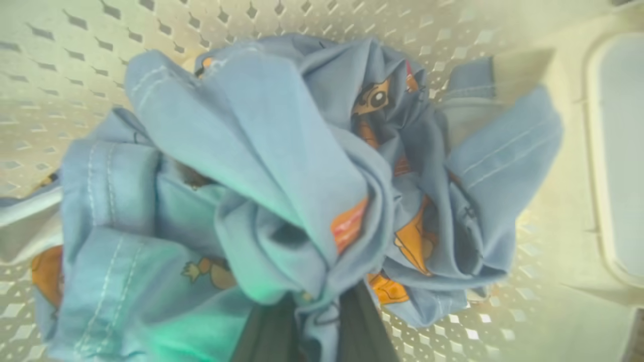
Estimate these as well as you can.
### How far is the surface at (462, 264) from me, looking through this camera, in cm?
The surface at (462, 264) sits about 11.1 cm away.

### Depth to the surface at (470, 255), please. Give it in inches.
Estimated at 4.3 in.

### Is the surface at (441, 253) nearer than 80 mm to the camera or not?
No.

